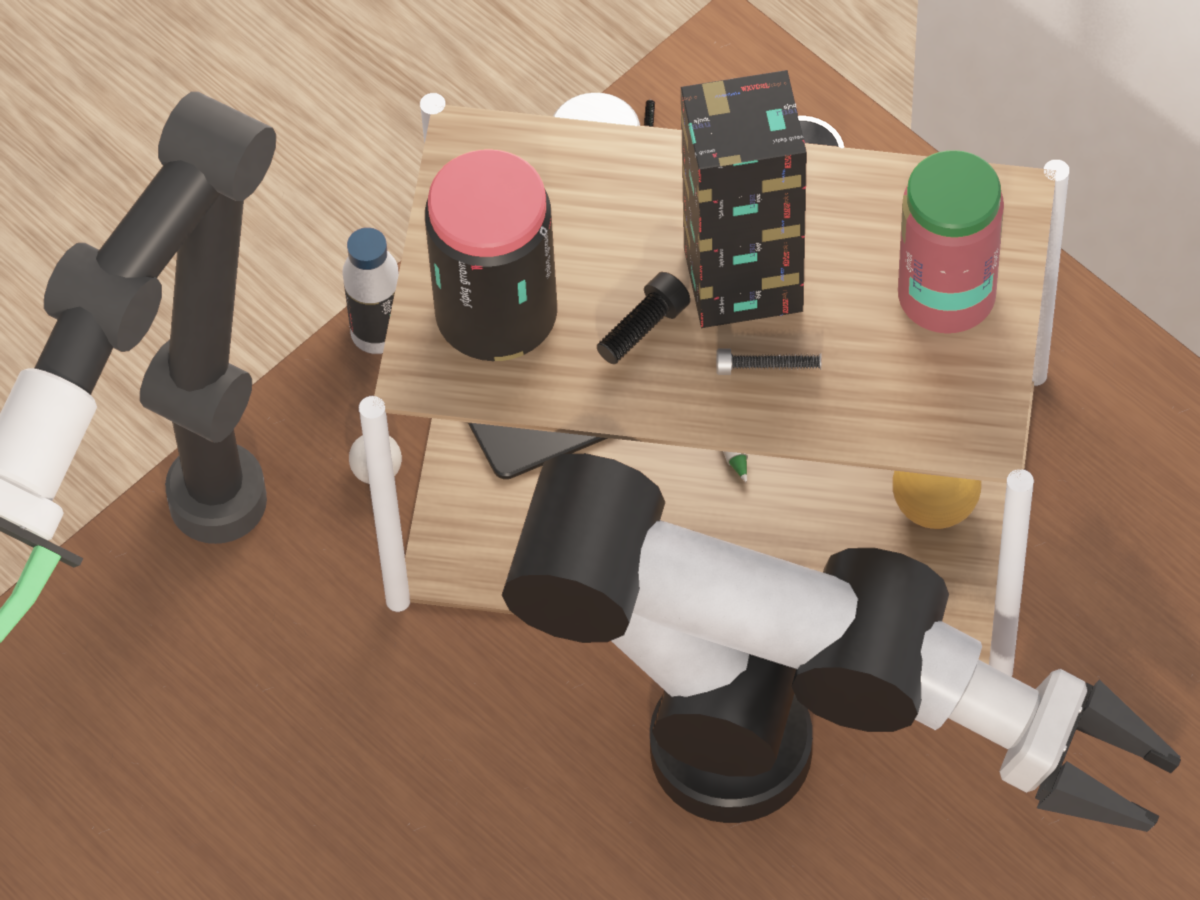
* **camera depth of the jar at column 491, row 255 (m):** 3.14
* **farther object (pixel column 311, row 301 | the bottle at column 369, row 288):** pixel column 311, row 301
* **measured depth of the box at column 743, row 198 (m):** 3.13
